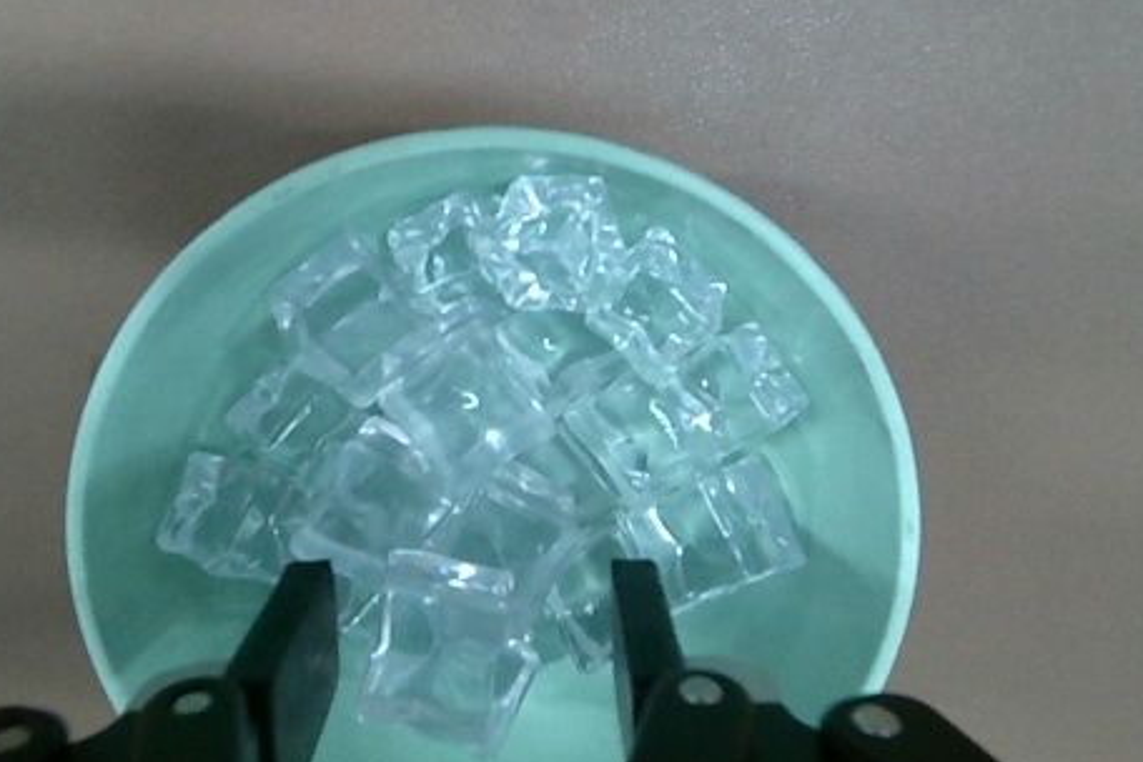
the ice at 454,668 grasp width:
29 mm.
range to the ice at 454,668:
181 mm.
